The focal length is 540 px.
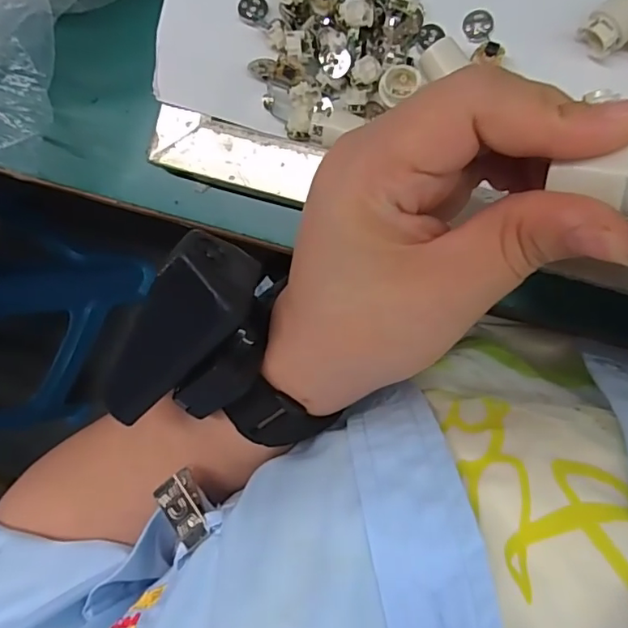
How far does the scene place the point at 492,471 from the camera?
161mm

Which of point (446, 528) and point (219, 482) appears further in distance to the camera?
point (219, 482)

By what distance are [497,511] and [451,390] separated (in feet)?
0.198

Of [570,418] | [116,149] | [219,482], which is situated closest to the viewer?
[570,418]

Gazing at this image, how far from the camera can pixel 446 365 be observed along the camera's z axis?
0.774 ft

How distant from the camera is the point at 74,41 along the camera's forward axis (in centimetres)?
29.4

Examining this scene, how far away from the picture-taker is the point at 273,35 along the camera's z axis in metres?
0.262

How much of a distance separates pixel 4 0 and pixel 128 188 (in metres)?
0.122

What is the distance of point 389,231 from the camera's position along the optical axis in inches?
5.49

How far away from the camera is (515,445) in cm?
17.1

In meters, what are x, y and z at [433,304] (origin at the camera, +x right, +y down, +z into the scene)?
(0.032, -0.003, 0.144)

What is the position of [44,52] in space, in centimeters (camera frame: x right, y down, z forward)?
(-13.7, -13.3, 26.6)

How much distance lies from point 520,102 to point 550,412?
0.375 ft

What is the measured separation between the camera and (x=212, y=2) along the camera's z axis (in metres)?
0.265

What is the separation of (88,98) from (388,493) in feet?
0.918

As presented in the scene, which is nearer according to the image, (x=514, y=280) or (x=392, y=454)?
(x=514, y=280)

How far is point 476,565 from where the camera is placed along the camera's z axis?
13.6cm

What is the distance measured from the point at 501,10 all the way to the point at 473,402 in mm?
326

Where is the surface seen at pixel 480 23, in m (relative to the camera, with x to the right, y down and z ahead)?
(0.085, -0.148, 0.266)

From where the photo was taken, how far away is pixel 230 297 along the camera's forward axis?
0.163m

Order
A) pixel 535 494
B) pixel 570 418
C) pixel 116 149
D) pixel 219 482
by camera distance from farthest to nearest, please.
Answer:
pixel 116 149, pixel 219 482, pixel 570 418, pixel 535 494

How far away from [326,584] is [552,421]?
0.095m

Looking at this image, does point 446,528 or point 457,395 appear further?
point 457,395
